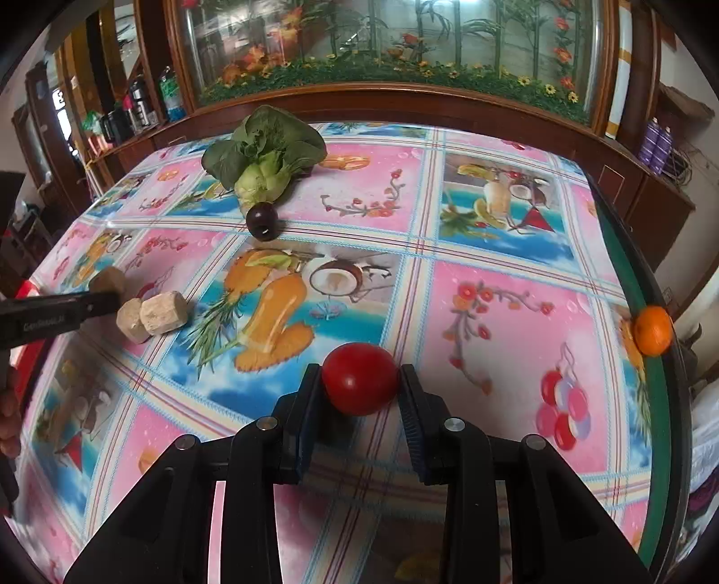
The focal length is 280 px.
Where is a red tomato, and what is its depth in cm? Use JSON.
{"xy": [360, 378], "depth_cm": 9.8}
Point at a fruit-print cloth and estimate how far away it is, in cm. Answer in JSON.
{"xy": [472, 269], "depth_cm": 16.9}
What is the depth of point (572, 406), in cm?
10.6
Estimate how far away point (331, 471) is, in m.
0.10
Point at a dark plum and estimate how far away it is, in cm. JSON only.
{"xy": [263, 220], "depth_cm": 18.3}
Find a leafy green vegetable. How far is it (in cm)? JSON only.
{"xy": [265, 157], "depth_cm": 20.6}
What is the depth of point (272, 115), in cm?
18.3
